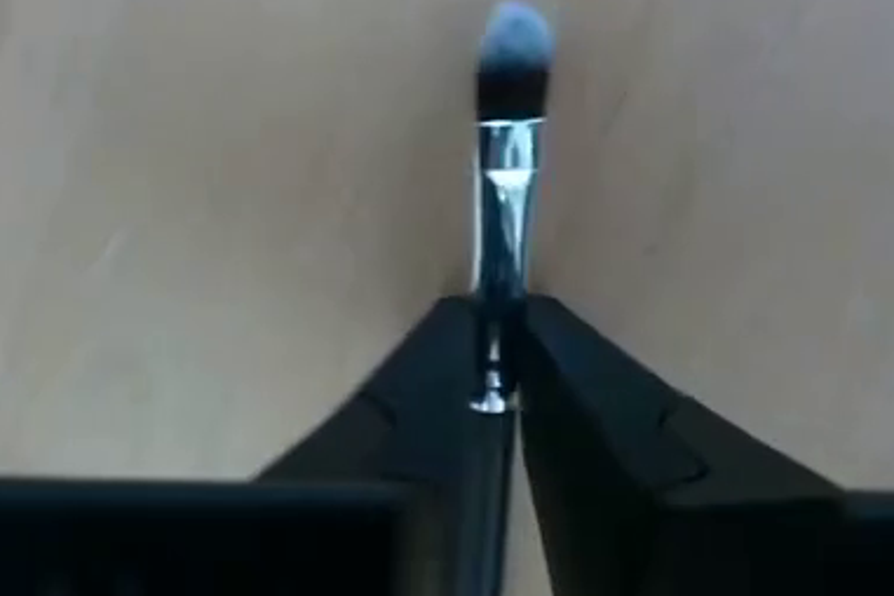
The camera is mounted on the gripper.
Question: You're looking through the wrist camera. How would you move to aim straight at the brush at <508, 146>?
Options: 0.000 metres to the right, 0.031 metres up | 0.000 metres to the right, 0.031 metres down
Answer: 0.000 metres to the right, 0.031 metres up

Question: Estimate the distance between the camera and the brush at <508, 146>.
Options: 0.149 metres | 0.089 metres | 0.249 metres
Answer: 0.089 metres

